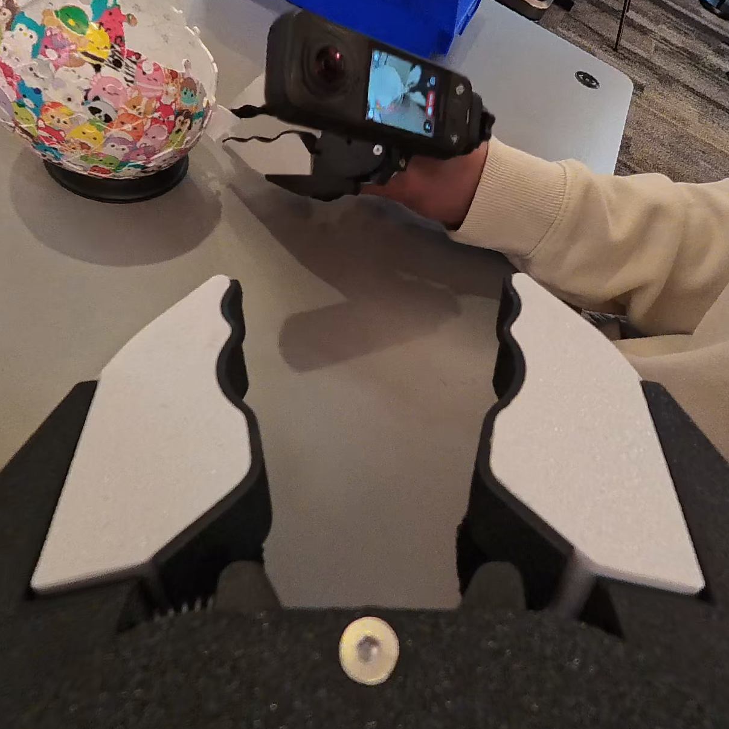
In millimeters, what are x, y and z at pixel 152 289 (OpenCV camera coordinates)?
(-131, -50, 300)

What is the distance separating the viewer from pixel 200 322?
0.341 ft

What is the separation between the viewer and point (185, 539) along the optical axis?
66 mm

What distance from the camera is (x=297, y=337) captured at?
31.3cm

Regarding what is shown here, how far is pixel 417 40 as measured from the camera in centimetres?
46.2

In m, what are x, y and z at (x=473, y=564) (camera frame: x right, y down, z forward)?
(0.060, 0.107, 0.282)

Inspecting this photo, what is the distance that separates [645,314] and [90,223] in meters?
0.404

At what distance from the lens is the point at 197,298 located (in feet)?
0.366

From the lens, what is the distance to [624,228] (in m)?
0.331

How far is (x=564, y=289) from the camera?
0.370 metres

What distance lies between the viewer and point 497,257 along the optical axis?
1.297ft

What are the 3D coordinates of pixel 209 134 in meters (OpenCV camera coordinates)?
(-0.111, -0.167, 0.333)

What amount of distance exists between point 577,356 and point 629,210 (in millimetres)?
299

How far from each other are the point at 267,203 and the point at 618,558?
0.343 metres

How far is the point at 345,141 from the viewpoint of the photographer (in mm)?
274

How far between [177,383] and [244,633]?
4.8 cm
